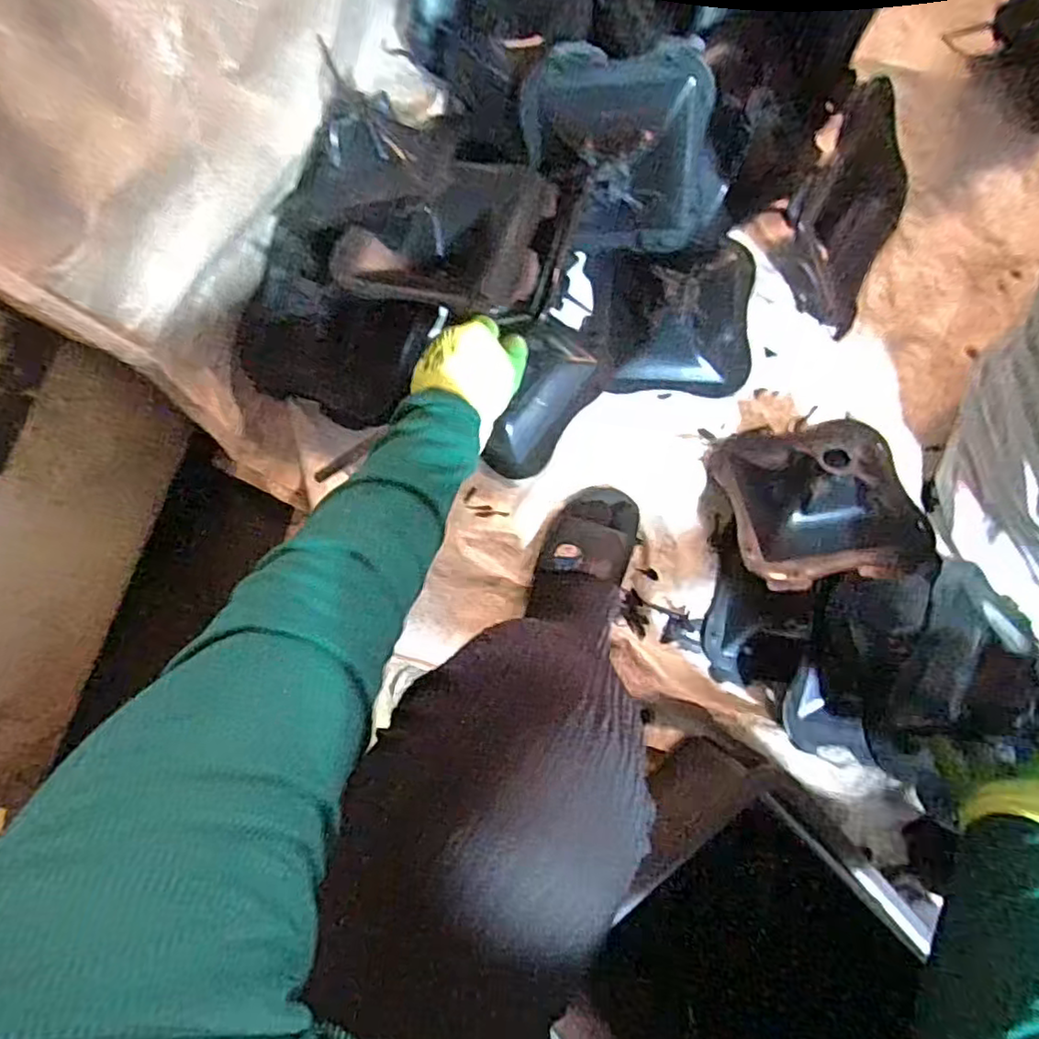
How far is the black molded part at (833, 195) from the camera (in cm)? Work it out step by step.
Edge pixels: (894, 90), (797, 307)
True size ≈ 24.6 cm
Size in pixels = √((894 - 797)² + (307 - 90)²) = 238 px
Focal length ≈ 640 px
Distance from the camera = focal length × true size / size in pixels = 640 × 24.6 / 238 = 66.2 cm
